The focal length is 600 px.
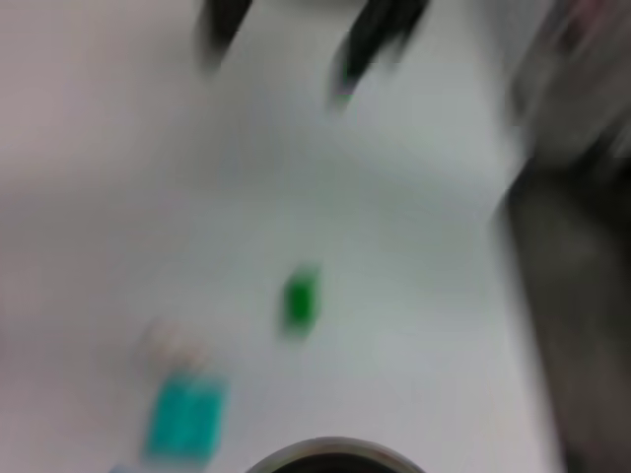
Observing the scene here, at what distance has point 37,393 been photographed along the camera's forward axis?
0.303 m

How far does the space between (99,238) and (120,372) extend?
9.4cm

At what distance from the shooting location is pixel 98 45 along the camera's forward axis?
1.616ft

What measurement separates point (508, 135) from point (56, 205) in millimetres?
372

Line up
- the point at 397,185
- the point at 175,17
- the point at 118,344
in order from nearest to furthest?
the point at 118,344, the point at 397,185, the point at 175,17

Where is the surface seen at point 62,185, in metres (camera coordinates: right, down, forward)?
(-0.160, -0.036, 0.393)

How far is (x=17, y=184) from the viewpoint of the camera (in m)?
0.387

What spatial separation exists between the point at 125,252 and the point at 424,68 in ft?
1.112

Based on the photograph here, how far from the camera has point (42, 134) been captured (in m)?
0.419

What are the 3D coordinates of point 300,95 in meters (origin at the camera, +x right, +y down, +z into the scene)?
(-0.008, -0.122, 0.503)

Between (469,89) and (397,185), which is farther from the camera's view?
(469,89)

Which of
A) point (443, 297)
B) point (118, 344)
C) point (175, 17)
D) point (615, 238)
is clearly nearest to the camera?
point (118, 344)

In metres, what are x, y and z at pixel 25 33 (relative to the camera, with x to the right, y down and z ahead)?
(-0.228, -0.167, 0.486)

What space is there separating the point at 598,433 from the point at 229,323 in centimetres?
102.7

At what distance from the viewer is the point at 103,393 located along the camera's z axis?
0.309 metres

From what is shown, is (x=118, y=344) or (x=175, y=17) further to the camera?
(x=175, y=17)

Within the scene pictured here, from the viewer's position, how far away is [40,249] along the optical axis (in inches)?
14.12

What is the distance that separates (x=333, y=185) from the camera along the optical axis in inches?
17.39

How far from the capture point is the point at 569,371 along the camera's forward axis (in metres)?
1.212

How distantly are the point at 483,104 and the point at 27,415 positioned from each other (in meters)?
0.438

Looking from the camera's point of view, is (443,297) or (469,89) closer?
(443,297)

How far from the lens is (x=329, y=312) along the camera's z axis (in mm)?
368

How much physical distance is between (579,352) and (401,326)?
102.6cm
